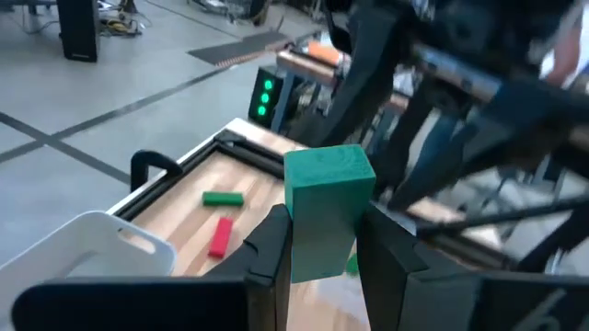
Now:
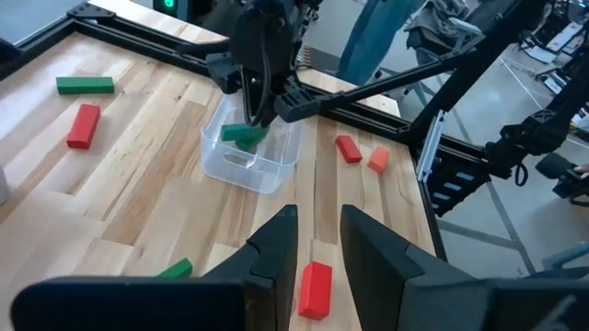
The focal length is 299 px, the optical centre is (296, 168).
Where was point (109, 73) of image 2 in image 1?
[238, 188]
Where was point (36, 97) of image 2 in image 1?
[187, 207]
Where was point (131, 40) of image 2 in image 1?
[255, 160]
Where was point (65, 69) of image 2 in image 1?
[208, 183]
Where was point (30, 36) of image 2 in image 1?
[190, 156]
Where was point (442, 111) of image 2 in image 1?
[561, 250]
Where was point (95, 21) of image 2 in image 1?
[231, 144]
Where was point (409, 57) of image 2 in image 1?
hidden
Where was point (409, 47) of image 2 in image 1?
hidden
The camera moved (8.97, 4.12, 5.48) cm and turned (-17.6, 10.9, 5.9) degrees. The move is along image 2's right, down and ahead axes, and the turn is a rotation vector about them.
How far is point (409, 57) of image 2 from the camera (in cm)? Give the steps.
Match in image 1: hidden, so can't triangulate
Depth ≈ 275.9 cm
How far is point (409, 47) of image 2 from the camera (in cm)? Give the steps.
Match in image 1: hidden, so can't triangulate
Depth ≈ 263.0 cm
